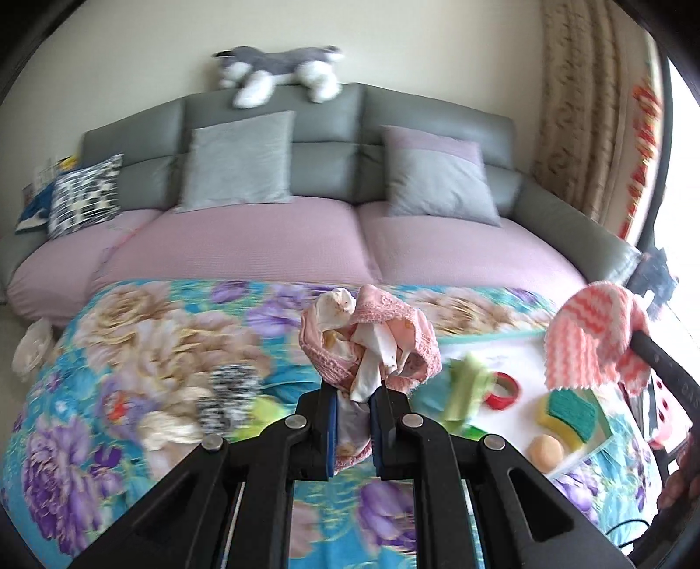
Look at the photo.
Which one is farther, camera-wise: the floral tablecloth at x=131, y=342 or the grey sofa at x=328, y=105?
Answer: The grey sofa is deeper.
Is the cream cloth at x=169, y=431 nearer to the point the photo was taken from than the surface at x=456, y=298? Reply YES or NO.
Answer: YES.
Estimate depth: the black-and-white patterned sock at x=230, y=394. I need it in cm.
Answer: About 24.4 centimetres.
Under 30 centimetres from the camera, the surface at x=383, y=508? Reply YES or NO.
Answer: YES.
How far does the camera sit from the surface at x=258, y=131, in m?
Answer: That's 0.779 metres.
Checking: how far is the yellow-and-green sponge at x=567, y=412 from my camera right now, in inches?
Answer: That's 9.6 inches.
